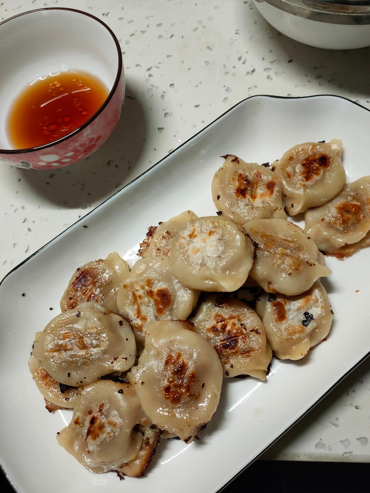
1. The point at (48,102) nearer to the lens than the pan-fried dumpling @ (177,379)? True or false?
False.
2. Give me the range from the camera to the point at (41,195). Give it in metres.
0.380
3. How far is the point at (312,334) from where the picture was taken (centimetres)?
30.9
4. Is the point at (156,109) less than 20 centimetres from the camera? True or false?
False.
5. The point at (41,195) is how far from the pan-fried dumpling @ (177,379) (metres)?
0.167
